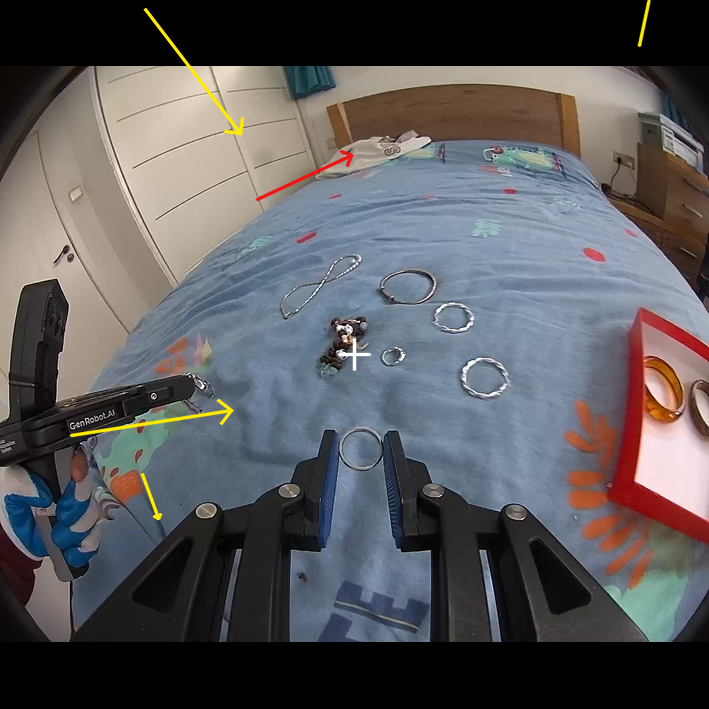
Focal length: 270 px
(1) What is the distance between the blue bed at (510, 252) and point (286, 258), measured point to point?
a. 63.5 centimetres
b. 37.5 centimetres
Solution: b
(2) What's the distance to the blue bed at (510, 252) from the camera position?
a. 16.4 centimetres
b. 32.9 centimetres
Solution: b
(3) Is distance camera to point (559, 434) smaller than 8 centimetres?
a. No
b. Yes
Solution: a
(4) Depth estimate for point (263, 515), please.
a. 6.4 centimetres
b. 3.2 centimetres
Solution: a
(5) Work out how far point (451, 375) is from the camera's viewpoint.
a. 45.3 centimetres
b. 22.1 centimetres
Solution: b
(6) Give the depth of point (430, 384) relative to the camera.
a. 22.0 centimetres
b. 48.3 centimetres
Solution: a
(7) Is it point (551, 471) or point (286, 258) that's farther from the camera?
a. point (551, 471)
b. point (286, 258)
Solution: b
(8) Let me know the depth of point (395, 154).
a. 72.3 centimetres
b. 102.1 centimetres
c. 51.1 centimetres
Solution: b
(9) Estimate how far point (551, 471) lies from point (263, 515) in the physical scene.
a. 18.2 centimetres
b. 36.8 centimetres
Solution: a
